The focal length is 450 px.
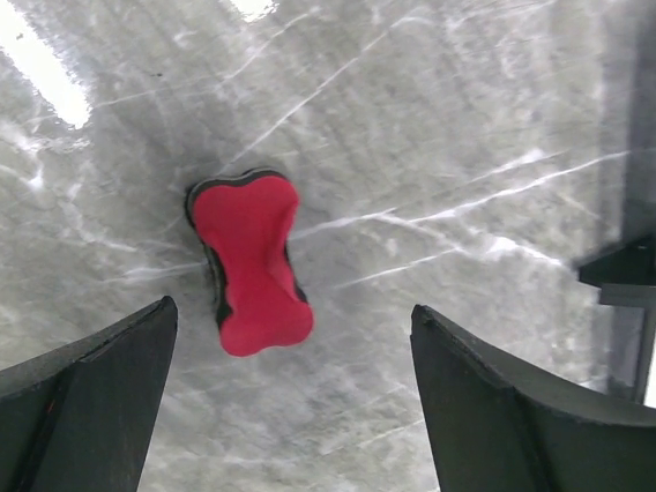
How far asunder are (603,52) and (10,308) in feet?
0.84

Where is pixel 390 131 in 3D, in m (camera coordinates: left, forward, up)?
(-0.024, 0.179, 0.045)

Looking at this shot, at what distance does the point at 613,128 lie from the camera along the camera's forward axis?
20.8cm

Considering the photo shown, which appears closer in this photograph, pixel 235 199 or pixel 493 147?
pixel 235 199

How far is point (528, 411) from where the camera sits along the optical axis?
0.07m

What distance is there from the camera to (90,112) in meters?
0.15

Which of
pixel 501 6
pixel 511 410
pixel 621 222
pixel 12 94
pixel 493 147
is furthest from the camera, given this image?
pixel 621 222

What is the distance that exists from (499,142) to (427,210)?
41mm

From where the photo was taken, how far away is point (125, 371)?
0.11 metres

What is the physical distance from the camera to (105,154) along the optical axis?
154 millimetres

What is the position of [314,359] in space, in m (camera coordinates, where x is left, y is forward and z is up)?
(0.006, 0.215, -0.055)

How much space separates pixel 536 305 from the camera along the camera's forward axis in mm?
241

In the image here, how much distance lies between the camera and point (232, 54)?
0.500 ft

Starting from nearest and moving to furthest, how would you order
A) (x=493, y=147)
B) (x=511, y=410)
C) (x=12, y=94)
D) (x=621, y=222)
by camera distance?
(x=511, y=410), (x=12, y=94), (x=493, y=147), (x=621, y=222)

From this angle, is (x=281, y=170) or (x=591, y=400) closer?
(x=591, y=400)

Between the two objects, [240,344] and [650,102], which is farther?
[650,102]

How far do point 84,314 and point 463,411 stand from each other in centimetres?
14.9

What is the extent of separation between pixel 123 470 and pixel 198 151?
0.10m

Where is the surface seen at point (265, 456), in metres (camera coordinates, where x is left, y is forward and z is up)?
(0.033, 0.234, -0.111)

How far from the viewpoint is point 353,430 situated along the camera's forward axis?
243 mm

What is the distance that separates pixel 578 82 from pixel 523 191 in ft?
0.16

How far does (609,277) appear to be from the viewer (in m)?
0.21

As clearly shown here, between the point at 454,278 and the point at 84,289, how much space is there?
0.531 ft
